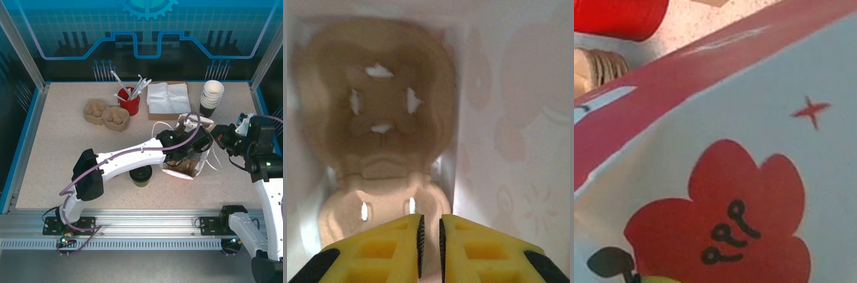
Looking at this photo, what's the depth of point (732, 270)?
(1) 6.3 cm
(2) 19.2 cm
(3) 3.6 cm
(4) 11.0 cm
(4)
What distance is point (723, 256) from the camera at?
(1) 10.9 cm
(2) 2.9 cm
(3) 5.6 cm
(1)
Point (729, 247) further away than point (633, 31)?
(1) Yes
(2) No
(2)
